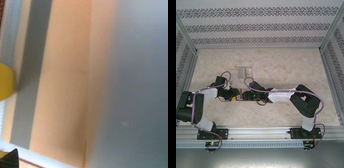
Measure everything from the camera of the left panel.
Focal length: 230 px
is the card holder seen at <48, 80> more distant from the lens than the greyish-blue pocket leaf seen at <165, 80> Yes.
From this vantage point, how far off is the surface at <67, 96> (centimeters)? 11.5 cm.
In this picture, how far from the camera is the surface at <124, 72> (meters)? 0.099 m.
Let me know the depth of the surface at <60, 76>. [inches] 4.6 in.
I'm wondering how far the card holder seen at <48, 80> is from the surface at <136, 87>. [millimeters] 46 mm.
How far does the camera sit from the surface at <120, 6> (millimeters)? 99 mm.
